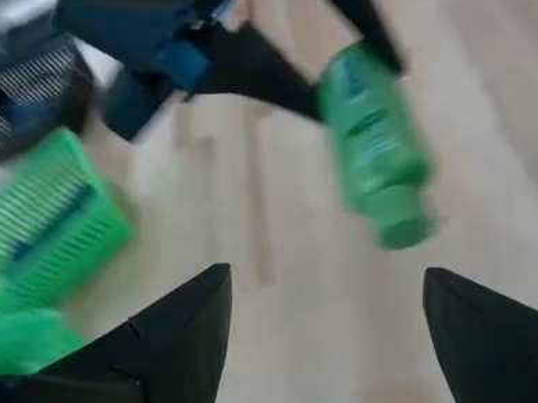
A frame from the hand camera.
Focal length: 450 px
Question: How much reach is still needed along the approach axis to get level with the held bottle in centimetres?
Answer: about 7.4 centimetres

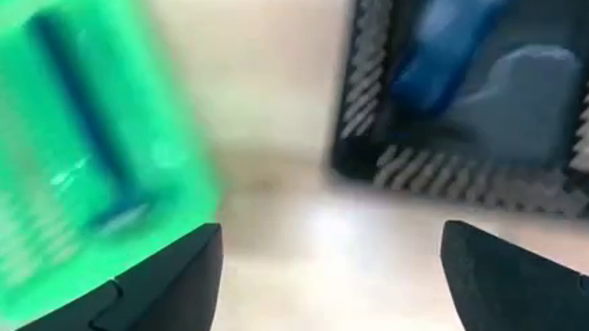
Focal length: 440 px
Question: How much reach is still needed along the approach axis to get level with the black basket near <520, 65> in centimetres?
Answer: about 8.4 centimetres

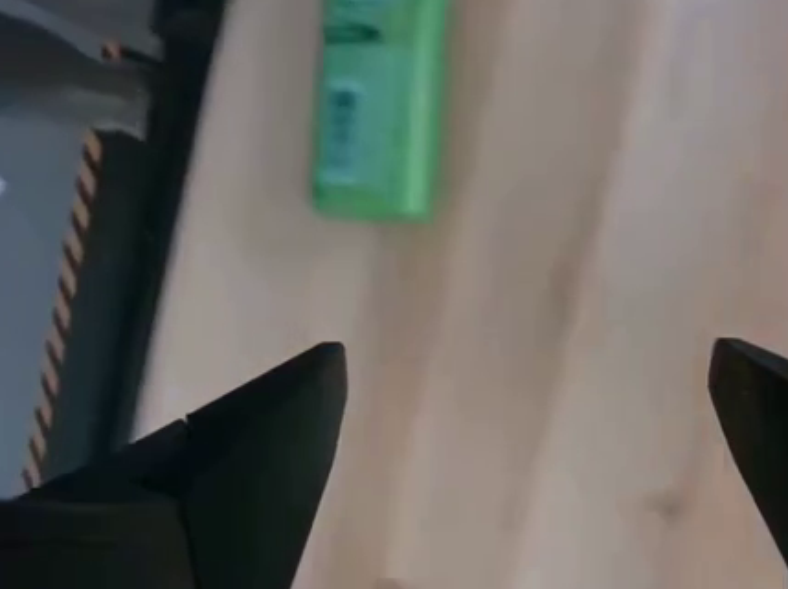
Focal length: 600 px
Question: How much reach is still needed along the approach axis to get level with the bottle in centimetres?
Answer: about 8.1 centimetres

